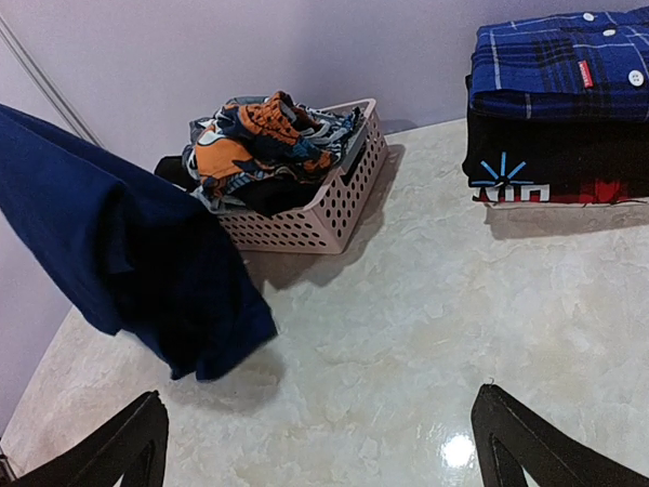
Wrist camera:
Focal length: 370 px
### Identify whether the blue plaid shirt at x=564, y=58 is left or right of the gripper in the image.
Right

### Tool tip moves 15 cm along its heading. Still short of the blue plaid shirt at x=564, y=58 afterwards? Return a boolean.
True

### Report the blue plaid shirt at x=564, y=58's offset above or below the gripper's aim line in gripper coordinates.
11.2 cm up

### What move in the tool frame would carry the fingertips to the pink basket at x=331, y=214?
1.6 cm right; 6.5 cm down; 29.6 cm forward

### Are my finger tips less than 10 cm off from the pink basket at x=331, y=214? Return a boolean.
False

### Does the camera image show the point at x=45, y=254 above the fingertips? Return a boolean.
True

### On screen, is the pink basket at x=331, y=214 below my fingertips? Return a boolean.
False

